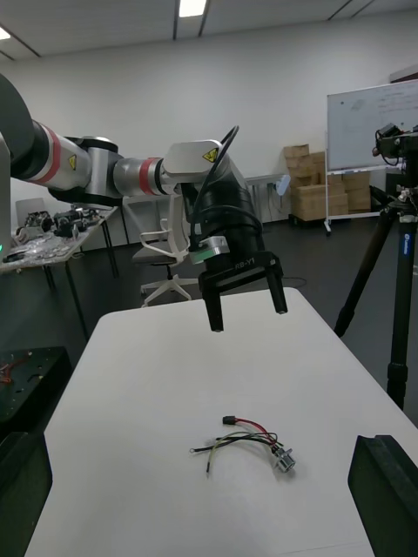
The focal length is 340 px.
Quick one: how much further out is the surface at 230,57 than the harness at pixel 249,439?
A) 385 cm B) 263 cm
A

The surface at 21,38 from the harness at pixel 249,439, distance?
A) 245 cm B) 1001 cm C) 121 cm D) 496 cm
D

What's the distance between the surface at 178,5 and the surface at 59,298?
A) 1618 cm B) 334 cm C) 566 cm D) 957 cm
B

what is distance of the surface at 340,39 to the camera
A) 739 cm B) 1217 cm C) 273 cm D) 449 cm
D

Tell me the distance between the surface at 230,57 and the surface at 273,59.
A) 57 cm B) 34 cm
A

